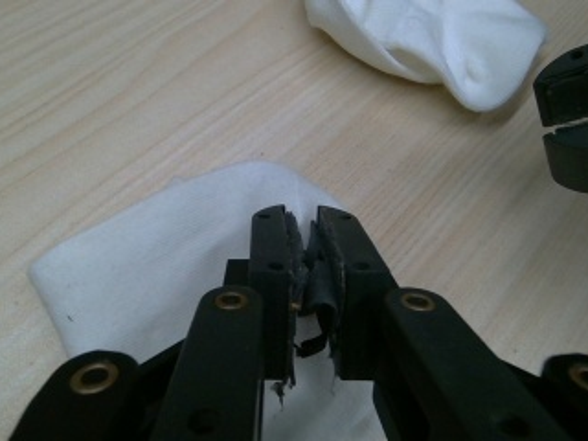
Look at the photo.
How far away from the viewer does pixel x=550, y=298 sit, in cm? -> It's about 13.8 centimeters away.
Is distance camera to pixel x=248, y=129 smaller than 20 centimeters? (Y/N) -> Y
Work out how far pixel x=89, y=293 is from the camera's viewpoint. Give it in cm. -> Pixel x=89, y=293 sits about 9.7 centimeters away.
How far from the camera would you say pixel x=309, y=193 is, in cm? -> It's about 11.8 centimeters away.
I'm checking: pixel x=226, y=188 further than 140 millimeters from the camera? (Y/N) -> N
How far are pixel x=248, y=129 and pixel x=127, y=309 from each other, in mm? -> The distance is about 84 millimeters.
